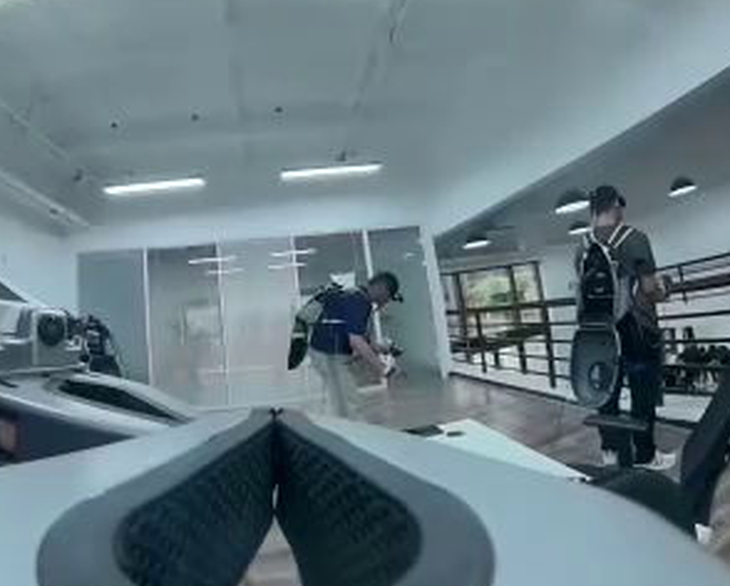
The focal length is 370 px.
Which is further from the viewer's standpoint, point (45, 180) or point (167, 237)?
point (167, 237)

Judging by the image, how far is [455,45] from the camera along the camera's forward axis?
3339 millimetres

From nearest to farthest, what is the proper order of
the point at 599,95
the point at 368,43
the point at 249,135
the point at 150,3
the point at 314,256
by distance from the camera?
1. the point at 150,3
2. the point at 599,95
3. the point at 368,43
4. the point at 249,135
5. the point at 314,256

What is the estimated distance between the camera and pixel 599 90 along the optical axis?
259.0cm

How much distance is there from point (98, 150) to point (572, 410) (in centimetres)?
613.2

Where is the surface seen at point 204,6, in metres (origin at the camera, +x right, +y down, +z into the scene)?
(-1.185, -2.269, 2.225)

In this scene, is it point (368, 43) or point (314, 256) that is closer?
point (368, 43)

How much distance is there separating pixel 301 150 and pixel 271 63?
190.9 centimetres

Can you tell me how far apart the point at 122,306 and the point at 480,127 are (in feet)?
17.167

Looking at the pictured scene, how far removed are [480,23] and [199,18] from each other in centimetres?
258.9

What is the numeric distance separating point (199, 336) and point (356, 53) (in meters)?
4.039

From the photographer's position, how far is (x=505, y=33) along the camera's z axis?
3.205 metres

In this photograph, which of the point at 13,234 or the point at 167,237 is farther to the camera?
the point at 167,237

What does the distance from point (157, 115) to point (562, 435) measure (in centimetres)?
503.0

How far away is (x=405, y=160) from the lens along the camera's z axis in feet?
18.214

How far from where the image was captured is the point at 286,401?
504.8cm

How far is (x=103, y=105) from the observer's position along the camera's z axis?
3056 mm

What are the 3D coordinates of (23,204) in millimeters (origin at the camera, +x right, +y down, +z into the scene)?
(-4160, -955, 3300)

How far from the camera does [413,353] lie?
5.446m

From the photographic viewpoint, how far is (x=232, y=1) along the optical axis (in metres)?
2.246

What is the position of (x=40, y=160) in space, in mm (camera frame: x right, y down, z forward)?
(-4018, -1565, 3354)

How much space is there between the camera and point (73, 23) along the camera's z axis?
1910 mm

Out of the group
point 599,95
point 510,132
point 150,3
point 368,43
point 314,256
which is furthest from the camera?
point 314,256
